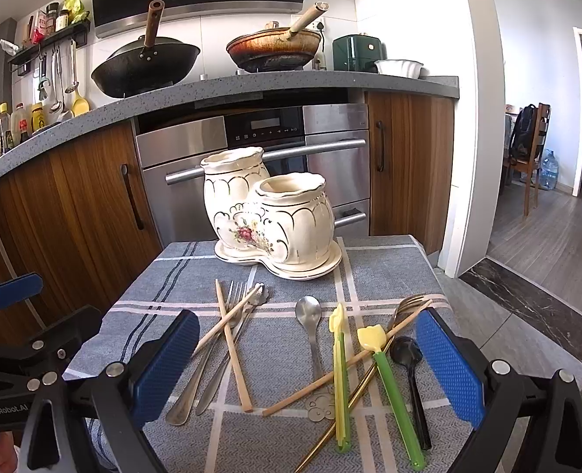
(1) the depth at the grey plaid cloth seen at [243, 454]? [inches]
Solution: 5.7in
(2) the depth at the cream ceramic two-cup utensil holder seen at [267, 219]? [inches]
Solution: 11.2in
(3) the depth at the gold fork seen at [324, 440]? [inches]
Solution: 5.8in
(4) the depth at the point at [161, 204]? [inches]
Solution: 21.5in
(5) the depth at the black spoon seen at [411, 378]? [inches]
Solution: 7.2in
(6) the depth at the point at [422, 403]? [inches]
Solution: 6.3in
